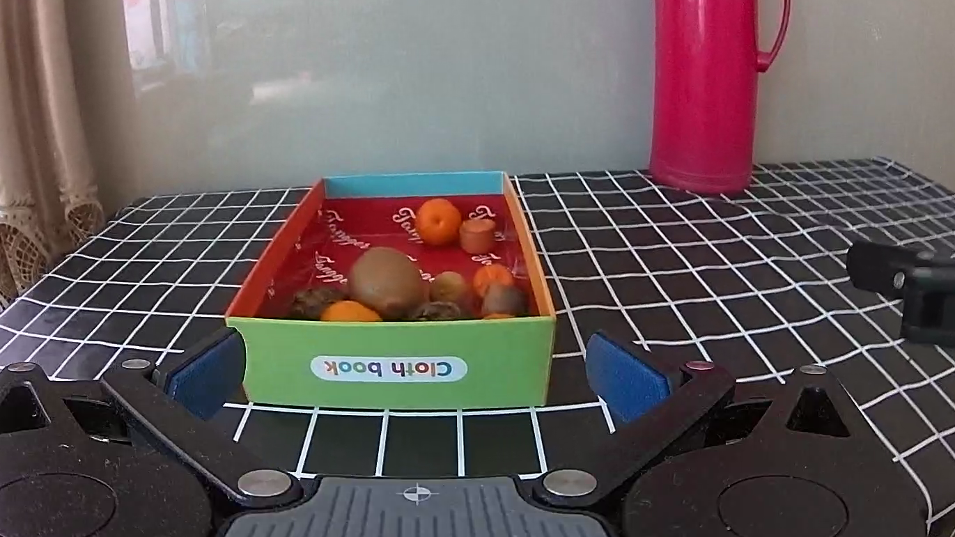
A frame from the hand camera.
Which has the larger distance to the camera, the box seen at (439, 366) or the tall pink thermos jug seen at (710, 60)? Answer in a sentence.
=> In terms of distance to the camera, between the box seen at (439, 366) and the tall pink thermos jug seen at (710, 60) the larger belongs to the tall pink thermos jug.
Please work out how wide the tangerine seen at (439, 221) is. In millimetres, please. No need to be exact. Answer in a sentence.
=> From the image, the width of the tangerine seen at (439, 221) is estimated at 39 millimeters.
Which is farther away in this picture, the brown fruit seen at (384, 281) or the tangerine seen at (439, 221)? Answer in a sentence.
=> Comparing how far the brown fruit seen at (384, 281) and the tangerine seen at (439, 221) are from the camera, the farther is the tangerine.
